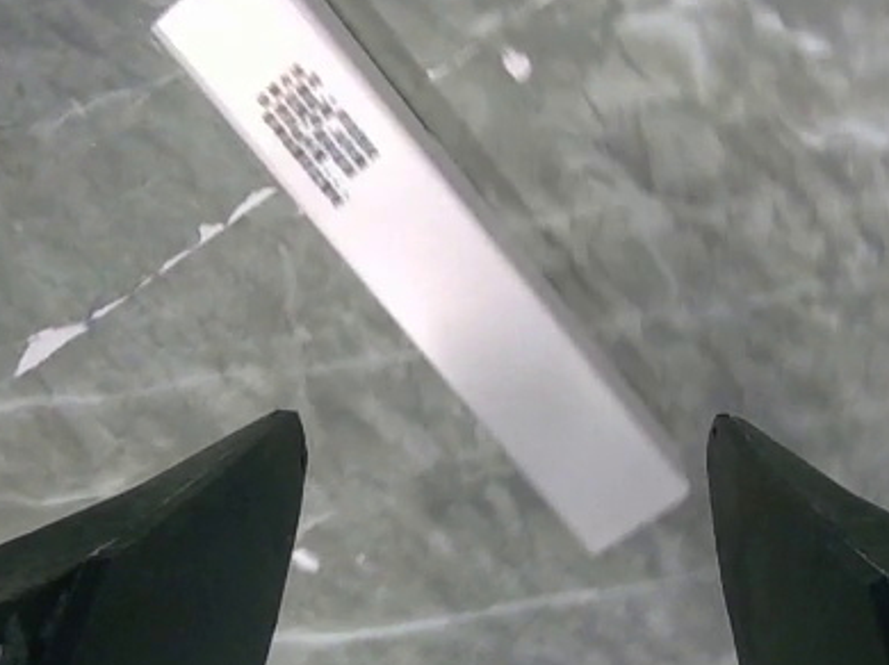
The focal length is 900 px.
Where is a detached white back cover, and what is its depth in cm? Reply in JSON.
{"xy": [254, 30], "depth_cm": 17.9}
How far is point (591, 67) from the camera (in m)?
0.202
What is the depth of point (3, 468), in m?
0.240
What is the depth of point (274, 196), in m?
0.214
